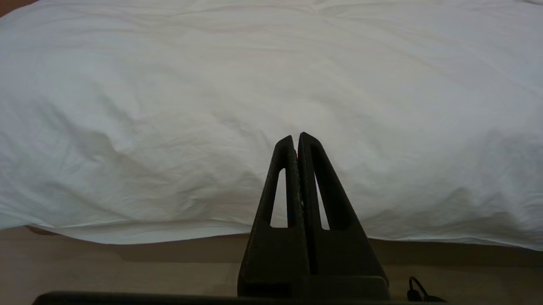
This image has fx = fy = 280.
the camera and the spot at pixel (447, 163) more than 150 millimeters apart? Yes
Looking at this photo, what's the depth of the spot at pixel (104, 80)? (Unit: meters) The camera is 0.380 meters from the spot at pixel (104, 80).
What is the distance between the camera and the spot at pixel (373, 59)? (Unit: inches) About 16.5 inches from the camera.
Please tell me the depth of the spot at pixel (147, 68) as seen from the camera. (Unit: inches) It's 15.2 inches away.
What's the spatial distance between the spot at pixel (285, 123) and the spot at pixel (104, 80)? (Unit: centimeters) That's roughly 25.9 centimeters.
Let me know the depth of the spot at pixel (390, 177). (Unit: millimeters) The depth is 354 millimeters.
